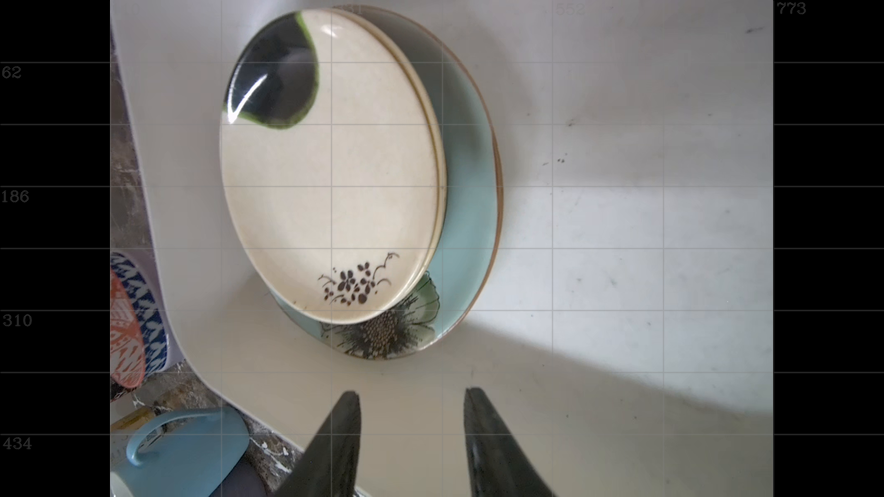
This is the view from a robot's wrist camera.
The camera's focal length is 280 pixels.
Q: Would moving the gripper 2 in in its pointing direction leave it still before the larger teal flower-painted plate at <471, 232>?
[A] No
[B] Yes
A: B
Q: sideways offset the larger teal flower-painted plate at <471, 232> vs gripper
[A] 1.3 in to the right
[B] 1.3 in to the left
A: A
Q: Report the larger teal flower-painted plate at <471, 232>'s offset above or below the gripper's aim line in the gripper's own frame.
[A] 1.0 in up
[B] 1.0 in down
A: A
